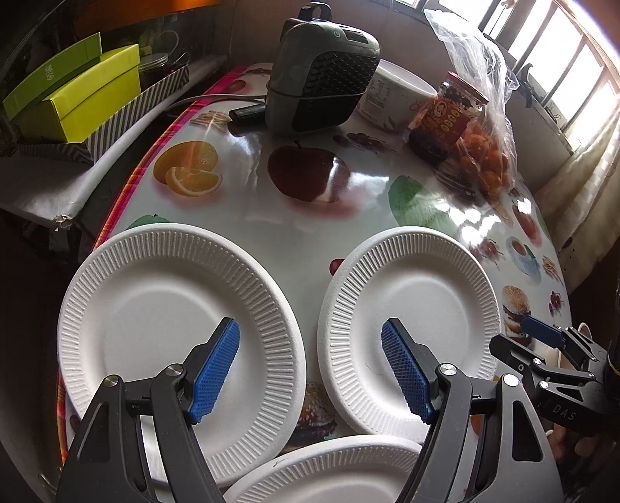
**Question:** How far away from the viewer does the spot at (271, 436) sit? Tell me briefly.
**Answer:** Estimated at 110 mm.

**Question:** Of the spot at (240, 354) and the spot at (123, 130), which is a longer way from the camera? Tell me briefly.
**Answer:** That would be the spot at (123, 130).

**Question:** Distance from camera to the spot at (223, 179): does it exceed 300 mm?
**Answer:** No.

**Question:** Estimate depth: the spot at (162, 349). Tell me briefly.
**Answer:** I'd estimate 120 mm.

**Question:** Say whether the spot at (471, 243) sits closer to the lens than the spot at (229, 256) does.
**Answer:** No.

